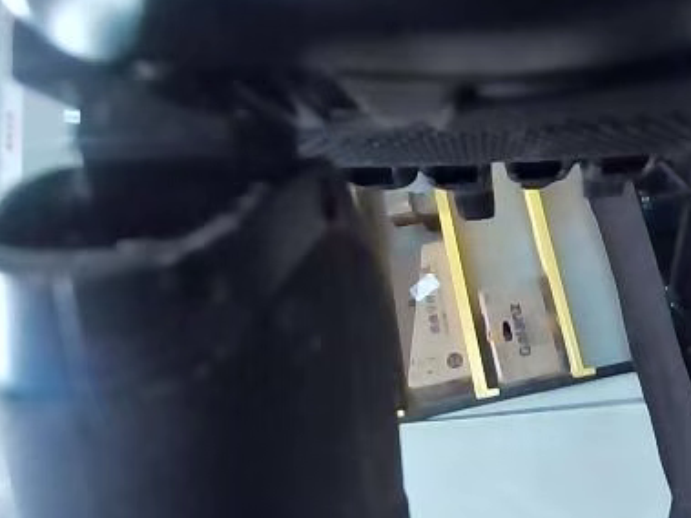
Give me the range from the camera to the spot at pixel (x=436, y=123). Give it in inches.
2.6 in
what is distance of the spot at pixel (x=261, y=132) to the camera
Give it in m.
0.063 m
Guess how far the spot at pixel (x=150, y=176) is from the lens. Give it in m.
0.059 m
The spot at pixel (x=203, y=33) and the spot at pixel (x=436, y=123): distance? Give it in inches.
1.0 in
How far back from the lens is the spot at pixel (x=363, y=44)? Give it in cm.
5.7 cm
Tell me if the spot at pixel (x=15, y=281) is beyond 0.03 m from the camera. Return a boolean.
true
